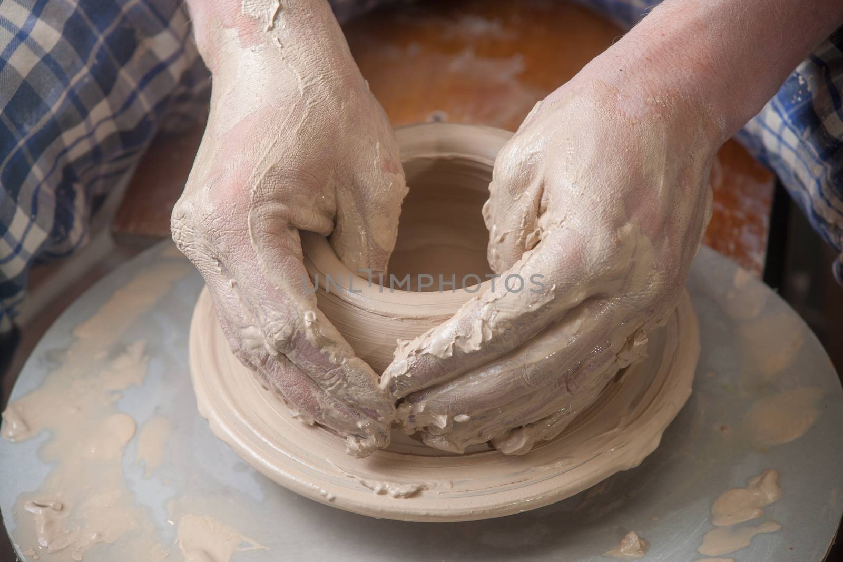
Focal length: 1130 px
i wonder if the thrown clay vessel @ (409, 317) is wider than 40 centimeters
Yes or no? no
